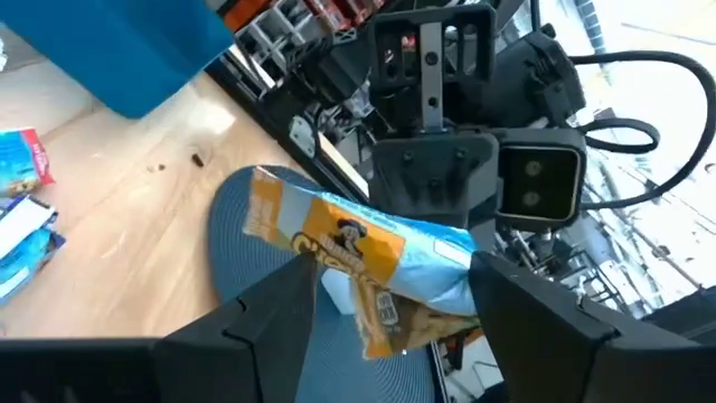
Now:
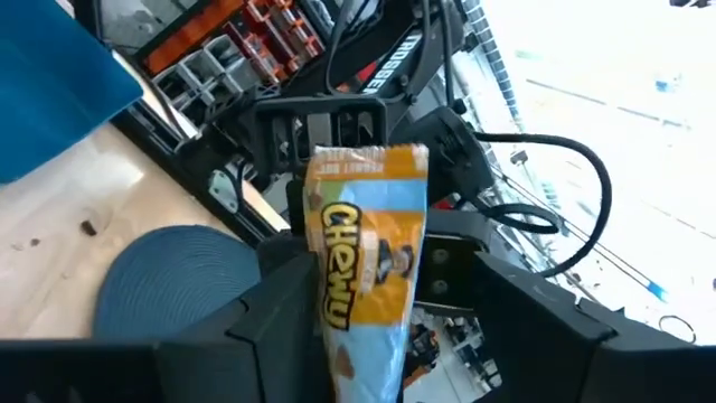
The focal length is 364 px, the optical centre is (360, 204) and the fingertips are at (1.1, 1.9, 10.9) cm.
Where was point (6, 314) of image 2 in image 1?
[147, 221]
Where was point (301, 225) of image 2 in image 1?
[407, 128]
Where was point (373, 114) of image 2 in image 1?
[479, 25]
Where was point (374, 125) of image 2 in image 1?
[479, 37]
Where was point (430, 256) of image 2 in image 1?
[522, 169]
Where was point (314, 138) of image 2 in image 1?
[426, 49]
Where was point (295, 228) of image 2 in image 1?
[400, 132]
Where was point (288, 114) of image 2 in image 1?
[398, 30]
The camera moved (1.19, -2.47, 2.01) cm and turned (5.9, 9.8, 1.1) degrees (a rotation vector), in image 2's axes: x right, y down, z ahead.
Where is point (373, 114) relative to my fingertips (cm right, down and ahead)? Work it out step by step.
Match in image 1: (479, 25)
Lens distortion: small
Without the rotation = (479, 25) rotated by (-5.9, -9.8, -1.1) degrees = (407, 74)
Parallax in y = 74 - 114 = -40 px
Pixels from centre = 74 - 204 = -130 px
Depth = (focal length · move down - pixels from centre · move ahead) / parallax = (364 · (-2.47) - (-130) · 2.01) / (-40) = (-899.08 - (-261.3)) / (-40) = -637.78 / (-40) = 15.9 cm
Right of the camera = (x - centre x) · depth / focal length = (373 - 360) · 15.9 / 364 = 0.6 cm
Down from the camera = (y - centre y) · depth / focal length = (114 - 204) · 15.9 / 364 = -3.9 cm
From the fingertips = (right, down, depth) - fingertips = (0.6, -3.9, 15.9) - (1.1, 1.9, 10.9) = (-0.5, -5.8, 5.0) cm
Would closing now pinch that exact spot? no
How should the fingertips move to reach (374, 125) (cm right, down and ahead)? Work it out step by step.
Match in image 1: (479, 37)
Lens distortion: small
Without the rotation = (479, 37) rotated by (-5.9, -9.8, -1.1) degrees = (407, 84)
Parallax in y = 84 - 125 = -41 px
Pixels from centre = 84 - 204 = -120 px
Depth = (focal length · move down - pixels from centre · move ahead) / parallax = (364 · (-2.47) - (-120) · 2.01) / (-41) = (-899.08 - (-241.2)) / (-41) = -657.88 / (-41) = 16.0 cm
Right of the camera = (x - centre x) · depth / focal length = (374 - 360) · 16.0 / 364 = 0.6 cm
Down from the camera = (y - centre y) · depth / focal length = (125 - 204) · 16.0 / 364 = -3.5 cm
From the fingertips = (right, down, depth) - fingertips = (0.6, -3.5, 16.0) - (1.1, 1.9, 10.9) = (-0.5, -5.4, 5.1) cm
Would closing now pinch that exact spot? no
